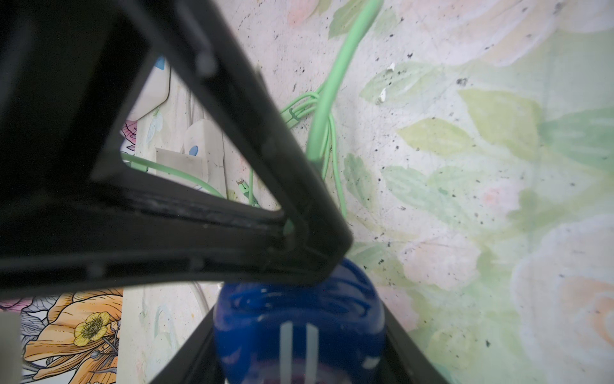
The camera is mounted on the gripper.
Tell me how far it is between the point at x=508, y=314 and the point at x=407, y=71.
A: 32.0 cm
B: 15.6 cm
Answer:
B
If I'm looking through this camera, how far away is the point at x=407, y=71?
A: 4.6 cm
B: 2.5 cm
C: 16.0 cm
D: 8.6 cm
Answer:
C
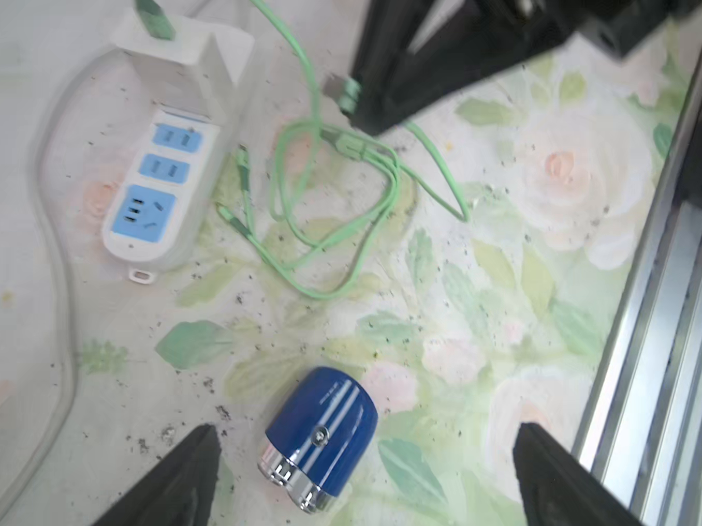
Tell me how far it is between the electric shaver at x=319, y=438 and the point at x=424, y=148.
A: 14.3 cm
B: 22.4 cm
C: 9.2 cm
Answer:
B
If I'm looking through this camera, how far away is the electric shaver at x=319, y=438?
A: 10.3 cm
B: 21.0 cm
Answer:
B
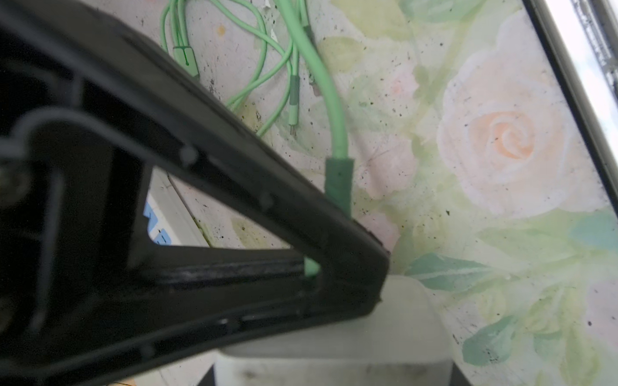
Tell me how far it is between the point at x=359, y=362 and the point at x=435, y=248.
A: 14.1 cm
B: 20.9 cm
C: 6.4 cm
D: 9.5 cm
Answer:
A
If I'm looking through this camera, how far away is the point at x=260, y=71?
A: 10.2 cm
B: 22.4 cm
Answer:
B
